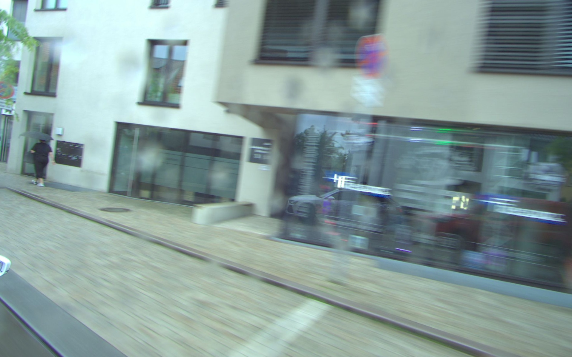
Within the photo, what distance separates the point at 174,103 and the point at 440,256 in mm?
10159

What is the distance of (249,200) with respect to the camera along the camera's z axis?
388 inches

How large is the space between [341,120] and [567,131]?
3899mm

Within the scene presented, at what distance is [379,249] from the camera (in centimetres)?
588

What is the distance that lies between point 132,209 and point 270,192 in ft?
13.5

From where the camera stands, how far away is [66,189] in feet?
37.3

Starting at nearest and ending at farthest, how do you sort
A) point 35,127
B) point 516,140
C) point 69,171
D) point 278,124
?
1. point 516,140
2. point 278,124
3. point 69,171
4. point 35,127

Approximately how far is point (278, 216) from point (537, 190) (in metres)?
6.80

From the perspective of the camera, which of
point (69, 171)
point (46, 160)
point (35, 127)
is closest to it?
point (46, 160)

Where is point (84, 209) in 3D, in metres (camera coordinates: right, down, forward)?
(-5.24, 0.78, 7.68)

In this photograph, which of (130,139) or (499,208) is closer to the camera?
(499,208)

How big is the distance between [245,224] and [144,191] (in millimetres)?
7533

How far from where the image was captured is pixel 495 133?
553cm

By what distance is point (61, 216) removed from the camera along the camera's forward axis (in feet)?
23.1

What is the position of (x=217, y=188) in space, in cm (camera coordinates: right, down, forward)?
(-242, 36, 1033)

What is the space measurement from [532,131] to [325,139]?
3680mm

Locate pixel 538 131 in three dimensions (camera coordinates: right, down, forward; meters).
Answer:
(4.41, -0.78, 5.16)

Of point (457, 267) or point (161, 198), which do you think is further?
point (161, 198)

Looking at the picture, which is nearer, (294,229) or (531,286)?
(531,286)

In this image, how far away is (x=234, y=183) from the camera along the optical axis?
33.2 feet

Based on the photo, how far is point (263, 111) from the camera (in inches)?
282

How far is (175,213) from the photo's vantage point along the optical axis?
338 inches

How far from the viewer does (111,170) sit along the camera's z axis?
11696mm
